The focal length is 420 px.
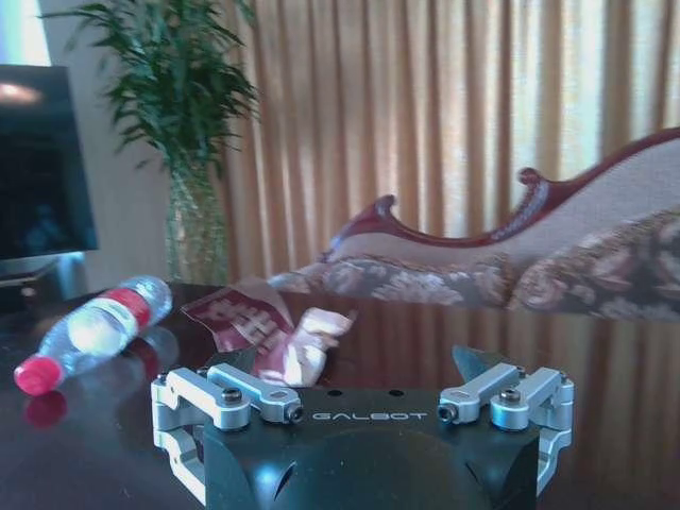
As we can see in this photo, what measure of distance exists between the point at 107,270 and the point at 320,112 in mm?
1653

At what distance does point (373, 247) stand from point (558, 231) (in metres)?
0.698

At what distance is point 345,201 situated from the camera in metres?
2.507

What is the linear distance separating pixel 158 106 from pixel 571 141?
1910mm

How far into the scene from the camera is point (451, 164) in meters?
2.167

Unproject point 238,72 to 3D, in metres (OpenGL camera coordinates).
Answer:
(-0.489, 0.934, -2.089)

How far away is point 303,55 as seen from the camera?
2.428 m

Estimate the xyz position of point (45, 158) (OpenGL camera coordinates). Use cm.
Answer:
(-147.3, 50.2, -209.2)

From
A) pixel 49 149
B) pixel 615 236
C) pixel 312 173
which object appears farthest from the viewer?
pixel 312 173

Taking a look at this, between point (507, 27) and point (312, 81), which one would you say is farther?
point (312, 81)

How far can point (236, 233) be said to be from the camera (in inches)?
114.08

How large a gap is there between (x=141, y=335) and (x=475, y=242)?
1.392 m

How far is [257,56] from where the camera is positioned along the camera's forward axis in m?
2.560

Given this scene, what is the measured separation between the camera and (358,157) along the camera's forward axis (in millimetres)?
2411

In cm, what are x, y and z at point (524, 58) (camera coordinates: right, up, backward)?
(87.6, 92.3, -191.7)

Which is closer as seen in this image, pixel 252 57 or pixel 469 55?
pixel 469 55

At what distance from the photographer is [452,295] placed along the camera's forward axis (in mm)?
1454

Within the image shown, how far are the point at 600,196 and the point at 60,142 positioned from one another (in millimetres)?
2455

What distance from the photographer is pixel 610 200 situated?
138.6cm

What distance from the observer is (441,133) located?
85.17 inches

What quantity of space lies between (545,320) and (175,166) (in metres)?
1.977

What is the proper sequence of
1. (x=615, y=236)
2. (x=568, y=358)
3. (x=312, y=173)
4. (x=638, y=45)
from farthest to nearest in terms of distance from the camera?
(x=312, y=173)
(x=638, y=45)
(x=615, y=236)
(x=568, y=358)

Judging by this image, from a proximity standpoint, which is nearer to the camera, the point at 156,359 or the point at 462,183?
the point at 156,359
